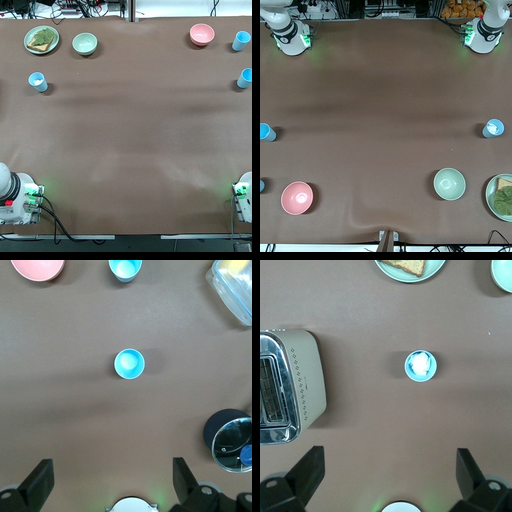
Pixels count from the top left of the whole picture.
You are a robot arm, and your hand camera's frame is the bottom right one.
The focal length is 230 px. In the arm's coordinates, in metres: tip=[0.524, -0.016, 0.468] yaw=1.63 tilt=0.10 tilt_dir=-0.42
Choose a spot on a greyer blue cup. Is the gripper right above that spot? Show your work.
Greyer blue cup: at (420, 366)
Where the gripper would land: (407, 372)
Gap right in the picture ~ 0.033 m
Gap up in the picture ~ 0.010 m
Picture right, in the arm's axes = (cos(yaw), sin(yaw)) = (cos(1.63), sin(1.63)) = (-0.059, 0.998)
Picture up, in the arm's axes = (-sin(yaw), cos(yaw)) = (-0.998, -0.059)
Move = gap right * picture right + gap up * picture up = 0.033 * (-0.059, 0.998) + 0.010 * (-0.998, -0.059) = (-0.012, 0.032) m
Goal = tip + move = (0.524, -0.016) + (-0.012, 0.032) = (0.512, 0.016) m
Distance to move = sqrt((-0.012)**2 + 0.032**2) = 0.034 m
Lined up (within 0.02 m)? 0.034 >= 0.02, so no
